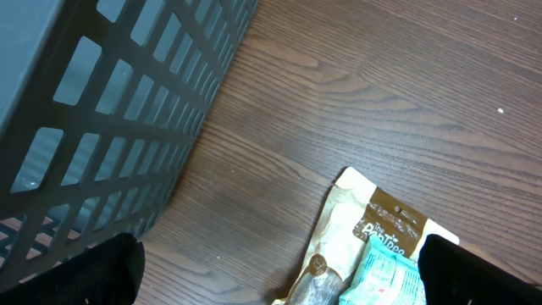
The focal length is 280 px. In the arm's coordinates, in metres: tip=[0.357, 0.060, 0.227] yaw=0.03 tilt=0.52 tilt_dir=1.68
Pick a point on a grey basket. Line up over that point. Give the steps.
Grey basket: at (102, 70)
Going straight down, the gripper lands at: (279, 193)
Error right in the image ≈ -0.071 m
Error up in the image ≈ 0.068 m
Image right, in the arm's axes = (cos(yaw), sin(yaw)) = (cos(0.03), sin(0.03)) = (1.000, 0.030)
Image up, in the arm's axes = (-sin(yaw), cos(yaw)) = (-0.030, 1.000)
Move = error right * image right + error up * image up = -0.071 * (1.000, 0.030) + 0.068 * (-0.030, 1.000) = (-0.073, 0.066) m
New position = tip + move = (0.357, 0.060) + (-0.073, 0.066) = (0.284, 0.126) m
Length of the move = sqrt((-0.073)^2 + 0.066^2) = 0.098 m
Lined up to begin with (within 0.02 m)? 0.098 >= 0.02, so no
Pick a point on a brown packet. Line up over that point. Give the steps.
Brown packet: at (364, 213)
Going straight down, the gripper lands at: (279, 193)
Error right in the image ≈ 0.097 m
Error up in the image ≈ -0.019 m
Image right, in the arm's axes = (cos(yaw), sin(yaw)) = (cos(0.03), sin(0.03)) = (1.000, 0.030)
Image up, in the arm's axes = (-sin(yaw), cos(yaw)) = (-0.030, 1.000)
Move = error right * image right + error up * image up = 0.097 * (1.000, 0.030) + (-0.019) * (-0.030, 1.000) = (0.098, -0.016) m
New position = tip + move = (0.357, 0.060) + (0.098, -0.016) = (0.455, 0.044) m
Length of the move = sqrt(0.098^2 + (-0.016)^2) = 0.099 m
Lined up to begin with (within 0.02 m)? 0.099 >= 0.02, so no
